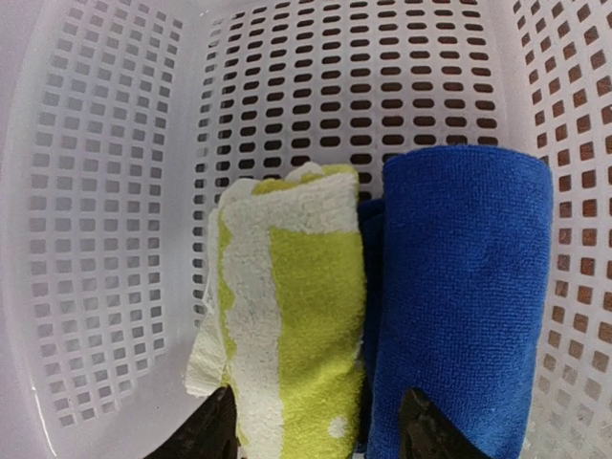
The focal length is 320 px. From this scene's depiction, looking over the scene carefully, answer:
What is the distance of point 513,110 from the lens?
0.422 ft

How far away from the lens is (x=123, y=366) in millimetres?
154

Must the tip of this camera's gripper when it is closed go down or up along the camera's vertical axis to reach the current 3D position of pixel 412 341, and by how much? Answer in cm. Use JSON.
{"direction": "up", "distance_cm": 2.0}

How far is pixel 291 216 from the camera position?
11.0 centimetres

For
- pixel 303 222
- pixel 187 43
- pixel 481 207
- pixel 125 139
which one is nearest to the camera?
pixel 481 207

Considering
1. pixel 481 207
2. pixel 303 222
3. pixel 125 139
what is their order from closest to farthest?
pixel 481 207, pixel 303 222, pixel 125 139

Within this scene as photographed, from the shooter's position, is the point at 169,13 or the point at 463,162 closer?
the point at 463,162

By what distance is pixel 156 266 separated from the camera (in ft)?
0.576

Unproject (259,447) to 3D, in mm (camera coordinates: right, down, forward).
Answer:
(-23, 86, 114)

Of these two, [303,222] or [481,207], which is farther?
[303,222]

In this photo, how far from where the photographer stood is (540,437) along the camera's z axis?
0.093 meters

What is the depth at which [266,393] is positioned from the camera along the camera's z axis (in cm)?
11.2

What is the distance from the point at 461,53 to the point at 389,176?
9.5cm

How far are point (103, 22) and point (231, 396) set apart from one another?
0.667 feet

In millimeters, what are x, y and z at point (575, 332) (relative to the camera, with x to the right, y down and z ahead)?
(96, 34, 88)

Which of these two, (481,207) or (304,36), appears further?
(304,36)

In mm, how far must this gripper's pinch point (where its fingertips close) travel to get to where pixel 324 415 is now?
21

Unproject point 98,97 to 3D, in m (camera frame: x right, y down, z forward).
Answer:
(-0.117, -0.077, 0.137)

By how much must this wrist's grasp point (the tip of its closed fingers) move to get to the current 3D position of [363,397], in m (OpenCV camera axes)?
(0.018, 0.008, 0.021)

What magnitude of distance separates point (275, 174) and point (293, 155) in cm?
1.4

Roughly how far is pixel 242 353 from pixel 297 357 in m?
0.022

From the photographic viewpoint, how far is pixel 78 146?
131 millimetres

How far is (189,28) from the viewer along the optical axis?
0.588 ft

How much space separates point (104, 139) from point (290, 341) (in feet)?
0.467

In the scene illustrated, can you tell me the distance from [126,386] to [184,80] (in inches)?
7.60

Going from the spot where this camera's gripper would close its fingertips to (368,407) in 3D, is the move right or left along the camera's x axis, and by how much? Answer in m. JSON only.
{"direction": "right", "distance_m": 0.020}

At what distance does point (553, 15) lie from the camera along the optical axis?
85 mm
